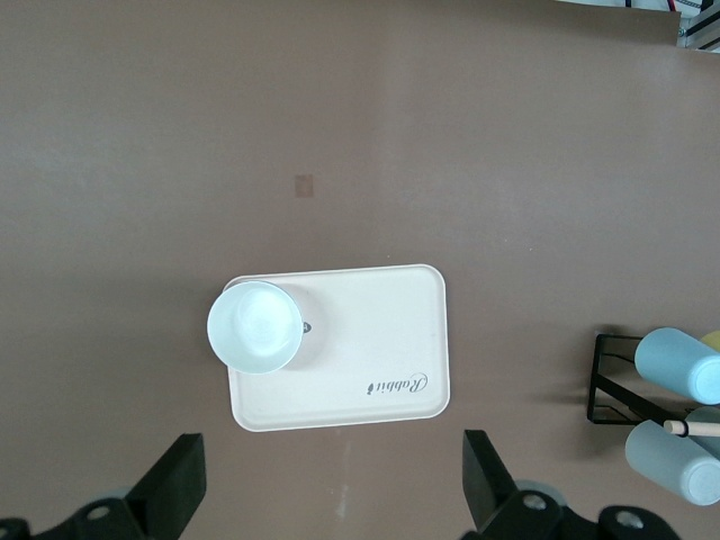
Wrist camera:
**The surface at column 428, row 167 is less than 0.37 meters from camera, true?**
No

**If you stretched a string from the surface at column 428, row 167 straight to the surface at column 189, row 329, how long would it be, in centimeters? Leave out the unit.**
39.4

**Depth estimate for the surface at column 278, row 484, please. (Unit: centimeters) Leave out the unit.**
62.5

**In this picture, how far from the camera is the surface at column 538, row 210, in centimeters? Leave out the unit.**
60.3

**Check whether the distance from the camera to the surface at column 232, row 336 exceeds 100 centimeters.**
No

